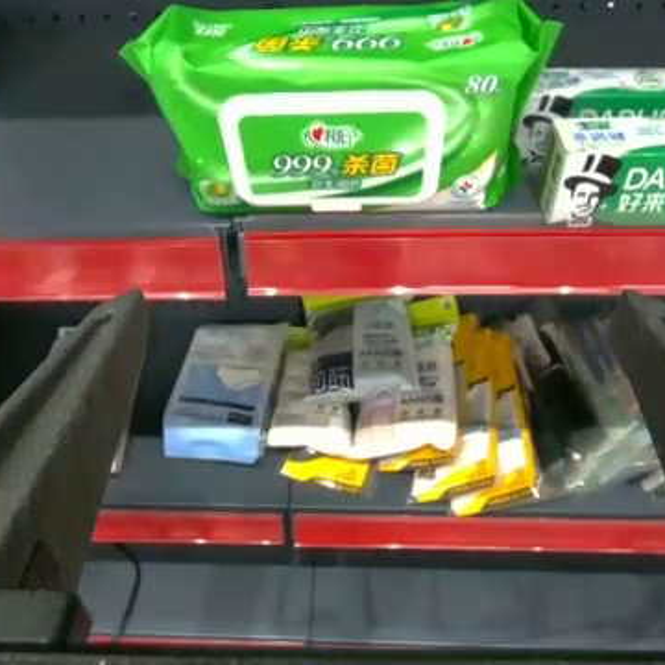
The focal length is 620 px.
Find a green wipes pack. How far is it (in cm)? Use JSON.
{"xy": [342, 108], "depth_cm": 31.1}
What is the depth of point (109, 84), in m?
0.524
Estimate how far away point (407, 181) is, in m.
0.345
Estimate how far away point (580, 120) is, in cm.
35.2
